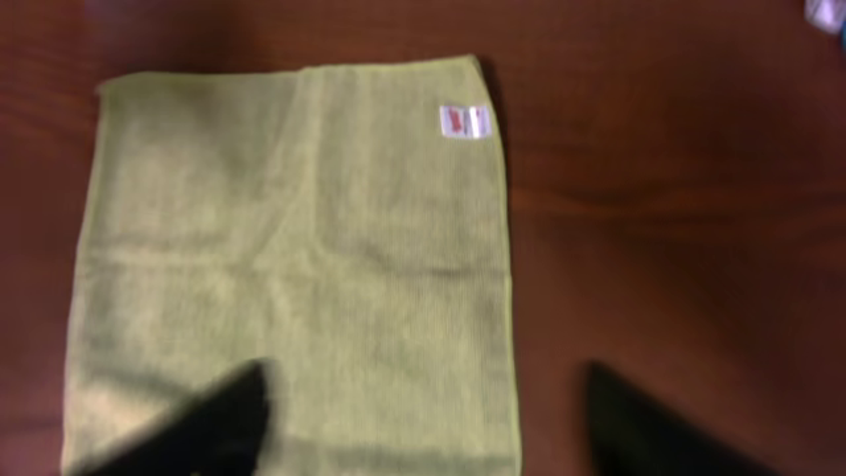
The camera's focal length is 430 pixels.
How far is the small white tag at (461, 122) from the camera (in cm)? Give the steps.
Physical span ~ 3.4 cm
Endpoints: (442, 122), (489, 122)
Span in pixels = 489 - 442 = 47 px
Distance = focal length * physical span / span in pixels = 430 * 3.4 / 47 = 31.1 cm
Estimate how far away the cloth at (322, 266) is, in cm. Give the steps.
Physical span ~ 30.9 cm
Endpoints: (77, 266), (508, 266)
Span in pixels = 508 - 77 = 431 px
Distance = focal length * physical span / span in pixels = 430 * 30.9 / 431 = 30.8 cm
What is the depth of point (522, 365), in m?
0.27
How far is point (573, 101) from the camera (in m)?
0.30
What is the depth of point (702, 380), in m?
0.26
